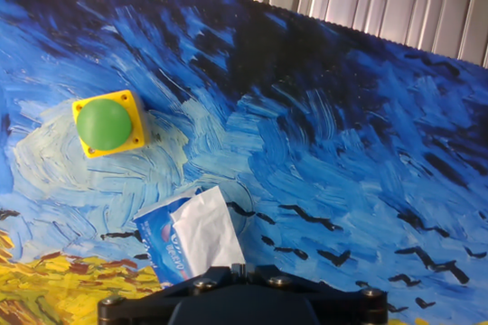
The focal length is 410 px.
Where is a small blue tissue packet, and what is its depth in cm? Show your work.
Pixel: (184, 225)
Endpoints: (147, 249), (231, 222)
Size in the image = √((231 − 147)² + (249 − 222)²) = 88 px
True size ≈ 11.1 cm
Depth = focal length × true size ÷ size in the image = 410 × 11.1 ÷ 88 = 51.7 cm
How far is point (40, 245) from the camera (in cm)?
54.4
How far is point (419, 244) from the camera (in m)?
0.58
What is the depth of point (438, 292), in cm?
59.0
